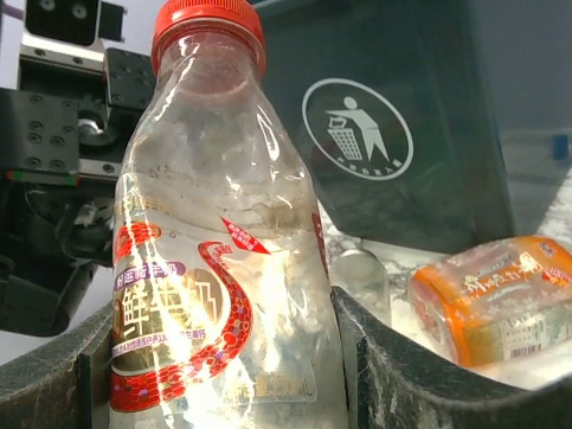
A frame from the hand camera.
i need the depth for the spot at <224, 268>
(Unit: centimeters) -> approximately 11.2 centimetres
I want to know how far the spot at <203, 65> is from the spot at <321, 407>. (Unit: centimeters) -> approximately 11.0 centimetres
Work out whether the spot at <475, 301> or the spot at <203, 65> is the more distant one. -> the spot at <475, 301>
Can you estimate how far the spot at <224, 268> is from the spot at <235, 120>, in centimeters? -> approximately 5.2 centimetres
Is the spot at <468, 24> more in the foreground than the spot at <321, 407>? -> no
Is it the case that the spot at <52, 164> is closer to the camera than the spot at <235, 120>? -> no
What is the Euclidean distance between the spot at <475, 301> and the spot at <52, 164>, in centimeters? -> approximately 38.3 centimetres
